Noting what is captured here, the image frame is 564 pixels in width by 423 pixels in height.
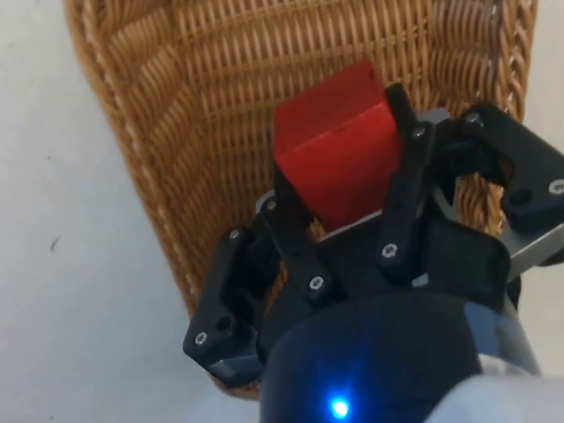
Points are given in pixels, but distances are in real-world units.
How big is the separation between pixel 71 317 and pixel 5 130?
6.38 inches

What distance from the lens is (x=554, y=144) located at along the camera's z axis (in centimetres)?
34.0

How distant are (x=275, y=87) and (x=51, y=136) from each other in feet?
0.468

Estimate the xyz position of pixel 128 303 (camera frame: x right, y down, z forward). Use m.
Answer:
(-0.117, 0.070, 0.428)

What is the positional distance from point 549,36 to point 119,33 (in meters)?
0.218

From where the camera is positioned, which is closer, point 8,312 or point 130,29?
point 130,29

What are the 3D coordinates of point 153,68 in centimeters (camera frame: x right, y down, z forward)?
(-6.3, -7.0, 27.7)

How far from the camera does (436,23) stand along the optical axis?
0.947 feet

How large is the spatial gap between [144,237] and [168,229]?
3.82 inches

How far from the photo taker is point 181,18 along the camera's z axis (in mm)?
286

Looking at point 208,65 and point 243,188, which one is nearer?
point 208,65

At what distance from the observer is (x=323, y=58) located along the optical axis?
29.7cm

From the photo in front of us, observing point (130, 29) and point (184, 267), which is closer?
point (130, 29)

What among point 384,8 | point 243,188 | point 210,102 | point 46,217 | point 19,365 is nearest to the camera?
point 384,8

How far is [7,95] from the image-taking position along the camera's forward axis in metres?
0.328

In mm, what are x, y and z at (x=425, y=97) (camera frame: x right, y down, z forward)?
(79, -63, 314)

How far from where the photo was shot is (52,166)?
35.6 centimetres

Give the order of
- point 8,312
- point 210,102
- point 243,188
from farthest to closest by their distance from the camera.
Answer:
point 8,312
point 243,188
point 210,102

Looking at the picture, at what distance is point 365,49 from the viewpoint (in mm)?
294

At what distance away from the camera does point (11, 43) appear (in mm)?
309

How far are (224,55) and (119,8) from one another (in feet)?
0.214

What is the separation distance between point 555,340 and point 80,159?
371 millimetres

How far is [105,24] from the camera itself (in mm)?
242
